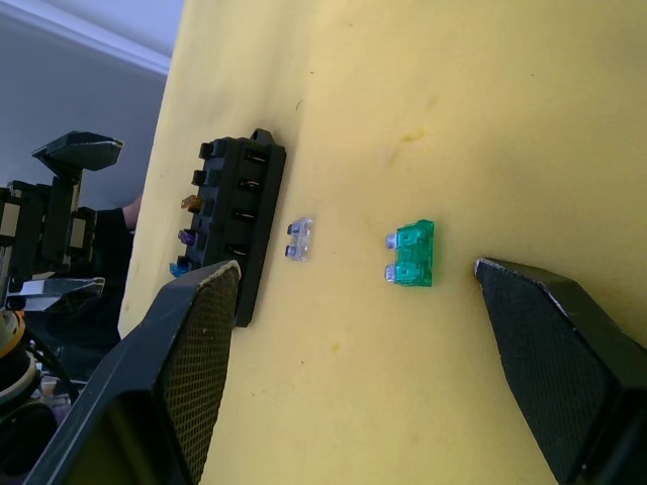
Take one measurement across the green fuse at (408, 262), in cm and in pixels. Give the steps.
Physical size ≈ 1.7 cm
Edge pixels: (408, 285), (410, 225)
Size in the image = √((410 − 408)² + (285 − 225)²) = 60 px
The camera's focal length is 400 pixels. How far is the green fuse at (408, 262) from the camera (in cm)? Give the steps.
Depth = focal length × physical size ÷ size in the image = 400 × 1.7 ÷ 60 = 11.3 cm
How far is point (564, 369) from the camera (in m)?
0.067
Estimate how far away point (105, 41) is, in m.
0.829
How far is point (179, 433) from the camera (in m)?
0.062
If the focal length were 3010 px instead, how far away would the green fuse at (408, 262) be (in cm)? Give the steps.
Depth = focal length × physical size ÷ size in the image = 3010 × 1.7 ÷ 60 = 85.3 cm
